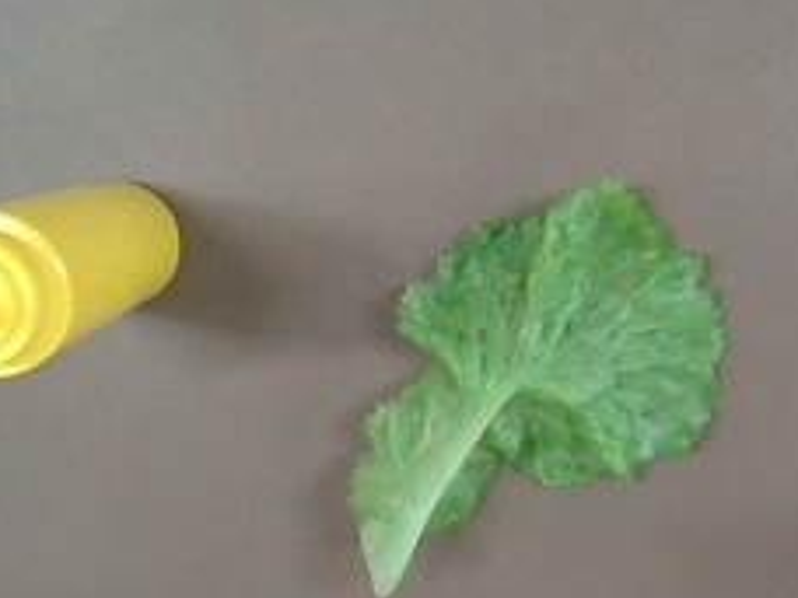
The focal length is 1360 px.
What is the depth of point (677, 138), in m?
0.51
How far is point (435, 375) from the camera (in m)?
0.51
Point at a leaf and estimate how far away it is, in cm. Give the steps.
Position in the image: (561, 323)
Endpoints: (367, 441), (705, 280)
Size in pixels = √((705 − 367)² + (441 − 280)²) = 374 px
Physical size ≈ 14.2 cm
Distance from the camera = focal length × physical size / size in pixels = 1360 × 14.2 / 374 = 51.6 cm
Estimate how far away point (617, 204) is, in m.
0.51
